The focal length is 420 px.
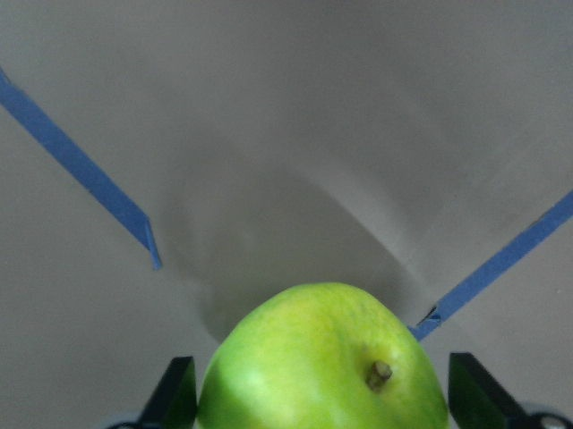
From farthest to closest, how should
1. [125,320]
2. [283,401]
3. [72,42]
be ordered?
[125,320] → [72,42] → [283,401]

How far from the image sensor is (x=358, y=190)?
0.17m

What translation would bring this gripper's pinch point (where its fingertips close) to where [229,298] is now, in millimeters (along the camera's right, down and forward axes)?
(-37, -22, 17)

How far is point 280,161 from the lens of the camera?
0.17 metres

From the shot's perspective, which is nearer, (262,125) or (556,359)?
(262,125)

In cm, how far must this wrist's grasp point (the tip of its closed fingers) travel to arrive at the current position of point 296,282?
3.4

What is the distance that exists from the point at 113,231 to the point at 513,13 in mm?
180

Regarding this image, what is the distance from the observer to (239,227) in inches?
6.73

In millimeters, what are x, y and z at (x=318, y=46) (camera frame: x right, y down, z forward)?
(11, -64, 159)

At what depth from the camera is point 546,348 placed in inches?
7.57

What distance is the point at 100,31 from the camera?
6.02 inches

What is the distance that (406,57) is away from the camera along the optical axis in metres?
0.16

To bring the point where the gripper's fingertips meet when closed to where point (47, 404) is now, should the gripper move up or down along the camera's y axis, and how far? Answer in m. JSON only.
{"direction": "down", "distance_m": 0.026}

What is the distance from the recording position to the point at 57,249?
0.550ft

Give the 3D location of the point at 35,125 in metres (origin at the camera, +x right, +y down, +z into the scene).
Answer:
(-0.096, -0.034, 0.158)

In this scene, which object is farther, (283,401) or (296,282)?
(296,282)

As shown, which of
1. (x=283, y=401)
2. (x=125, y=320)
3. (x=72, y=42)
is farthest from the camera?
(x=125, y=320)

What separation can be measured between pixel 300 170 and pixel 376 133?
0.03 m

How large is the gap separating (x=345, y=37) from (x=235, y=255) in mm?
96

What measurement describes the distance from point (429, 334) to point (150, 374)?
0.12m

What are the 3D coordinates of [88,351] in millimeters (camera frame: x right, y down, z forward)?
(-85, 59, 177)

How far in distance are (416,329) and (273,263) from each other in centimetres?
7.1

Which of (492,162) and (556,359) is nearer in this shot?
(492,162)

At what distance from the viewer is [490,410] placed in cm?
11.4

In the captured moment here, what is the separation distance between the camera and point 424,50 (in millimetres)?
162

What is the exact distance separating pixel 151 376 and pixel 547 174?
0.625 ft

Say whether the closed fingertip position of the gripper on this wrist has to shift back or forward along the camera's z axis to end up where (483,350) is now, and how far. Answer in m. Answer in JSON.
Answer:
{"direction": "forward", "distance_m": 0.030}
